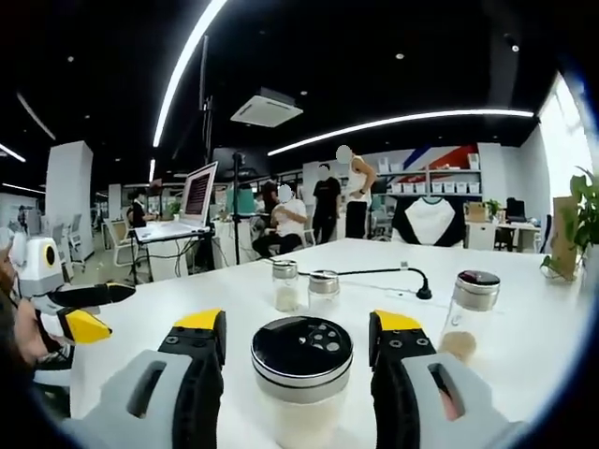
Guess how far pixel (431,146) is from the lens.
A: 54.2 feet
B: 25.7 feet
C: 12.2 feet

C

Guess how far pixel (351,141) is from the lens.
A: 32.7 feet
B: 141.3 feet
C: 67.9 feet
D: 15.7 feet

D

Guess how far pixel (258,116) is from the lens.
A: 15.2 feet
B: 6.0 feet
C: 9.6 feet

C

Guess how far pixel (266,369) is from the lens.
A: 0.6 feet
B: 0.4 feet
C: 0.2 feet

C

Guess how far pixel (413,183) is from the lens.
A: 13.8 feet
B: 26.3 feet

A

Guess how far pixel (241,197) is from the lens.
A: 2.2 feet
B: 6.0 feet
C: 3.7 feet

B

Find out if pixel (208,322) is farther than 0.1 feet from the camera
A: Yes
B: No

A

